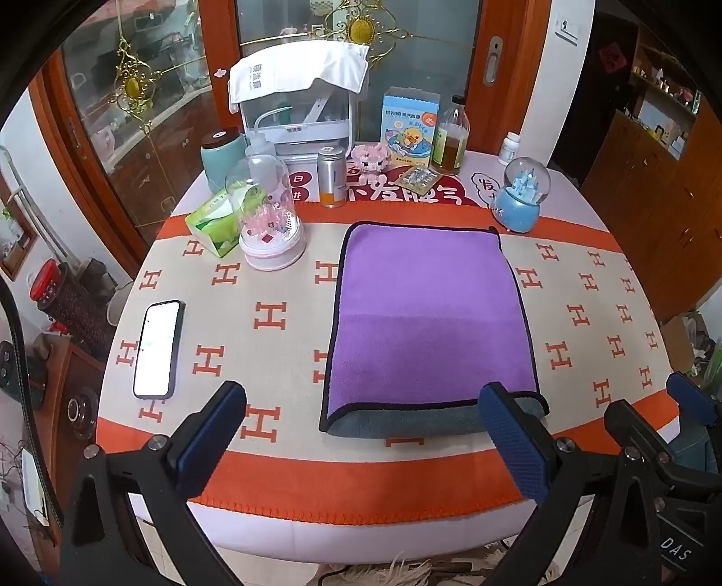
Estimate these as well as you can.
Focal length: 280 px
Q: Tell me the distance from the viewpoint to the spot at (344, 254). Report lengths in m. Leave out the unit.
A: 0.429
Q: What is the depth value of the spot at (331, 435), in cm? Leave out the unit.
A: 29.7
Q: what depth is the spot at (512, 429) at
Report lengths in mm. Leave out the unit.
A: 76
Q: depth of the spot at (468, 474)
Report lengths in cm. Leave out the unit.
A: 26.9
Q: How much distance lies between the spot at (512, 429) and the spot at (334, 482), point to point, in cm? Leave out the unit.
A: 26.0
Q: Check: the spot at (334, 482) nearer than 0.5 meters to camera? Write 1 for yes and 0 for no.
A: 1
